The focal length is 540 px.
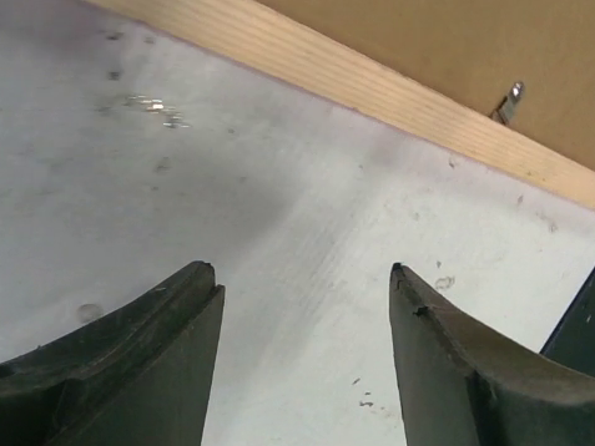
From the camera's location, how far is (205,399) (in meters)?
0.133

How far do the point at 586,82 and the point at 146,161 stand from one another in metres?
0.185

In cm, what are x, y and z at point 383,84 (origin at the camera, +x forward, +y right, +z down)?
(15.8, 2.6, -4.1)

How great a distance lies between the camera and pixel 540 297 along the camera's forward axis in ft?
0.912

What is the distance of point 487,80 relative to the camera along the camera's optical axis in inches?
7.59

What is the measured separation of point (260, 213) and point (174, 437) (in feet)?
0.268

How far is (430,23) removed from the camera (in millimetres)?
171

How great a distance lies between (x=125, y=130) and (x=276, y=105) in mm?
45

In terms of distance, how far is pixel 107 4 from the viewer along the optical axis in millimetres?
113

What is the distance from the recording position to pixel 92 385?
71 mm

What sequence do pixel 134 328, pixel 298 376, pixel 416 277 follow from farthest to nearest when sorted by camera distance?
1. pixel 298 376
2. pixel 416 277
3. pixel 134 328

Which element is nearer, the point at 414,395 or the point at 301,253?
the point at 414,395

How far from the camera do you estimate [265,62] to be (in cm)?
13.7

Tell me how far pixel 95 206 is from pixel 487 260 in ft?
0.565

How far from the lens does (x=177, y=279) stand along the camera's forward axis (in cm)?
12.7

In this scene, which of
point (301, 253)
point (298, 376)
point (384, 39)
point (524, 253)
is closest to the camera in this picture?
point (384, 39)

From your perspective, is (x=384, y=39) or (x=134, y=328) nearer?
(x=134, y=328)

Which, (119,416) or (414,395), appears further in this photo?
(414,395)

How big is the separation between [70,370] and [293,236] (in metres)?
0.113

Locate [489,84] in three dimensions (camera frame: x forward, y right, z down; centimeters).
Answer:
(19.4, 7.1, -5.1)

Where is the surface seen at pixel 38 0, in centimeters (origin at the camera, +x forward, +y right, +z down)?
(12.3, -5.8, -5.0)

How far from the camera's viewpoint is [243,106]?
6.19 inches

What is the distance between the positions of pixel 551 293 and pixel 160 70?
235mm
